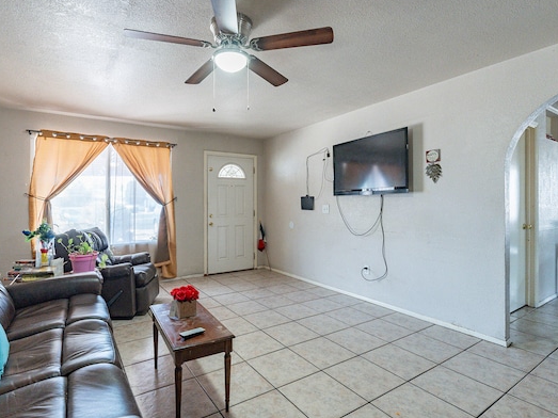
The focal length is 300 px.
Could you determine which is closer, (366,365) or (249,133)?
(366,365)

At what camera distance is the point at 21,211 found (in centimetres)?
365

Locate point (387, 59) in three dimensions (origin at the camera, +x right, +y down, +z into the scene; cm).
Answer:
(95, -132, 267)

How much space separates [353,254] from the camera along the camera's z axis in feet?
13.6

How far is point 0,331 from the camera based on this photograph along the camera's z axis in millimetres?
1449

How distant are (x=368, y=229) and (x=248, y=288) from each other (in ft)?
6.39

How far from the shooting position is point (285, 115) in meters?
4.28

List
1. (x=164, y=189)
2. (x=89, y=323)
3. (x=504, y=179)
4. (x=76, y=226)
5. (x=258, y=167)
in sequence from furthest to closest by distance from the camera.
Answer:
(x=258, y=167), (x=164, y=189), (x=76, y=226), (x=504, y=179), (x=89, y=323)

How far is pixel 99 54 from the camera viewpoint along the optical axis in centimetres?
237

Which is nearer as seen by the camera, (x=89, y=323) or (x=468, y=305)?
(x=89, y=323)

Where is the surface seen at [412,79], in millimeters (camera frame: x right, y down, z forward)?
(1349, -1331, 3127)

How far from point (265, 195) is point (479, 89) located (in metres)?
3.79

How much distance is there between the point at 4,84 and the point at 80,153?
122 cm

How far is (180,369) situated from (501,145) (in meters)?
3.16

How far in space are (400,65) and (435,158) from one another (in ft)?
3.48

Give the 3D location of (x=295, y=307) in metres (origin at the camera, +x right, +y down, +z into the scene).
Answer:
(0.18, 1.21, 3.69)

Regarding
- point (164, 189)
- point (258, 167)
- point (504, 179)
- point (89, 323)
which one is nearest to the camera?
point (89, 323)

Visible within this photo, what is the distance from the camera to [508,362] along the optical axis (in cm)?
256

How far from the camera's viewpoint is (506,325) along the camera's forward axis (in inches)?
111

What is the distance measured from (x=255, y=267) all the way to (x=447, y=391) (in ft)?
13.3

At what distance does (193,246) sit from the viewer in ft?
16.7

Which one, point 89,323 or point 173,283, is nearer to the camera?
point 89,323

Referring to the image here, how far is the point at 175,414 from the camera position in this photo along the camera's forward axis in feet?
5.76
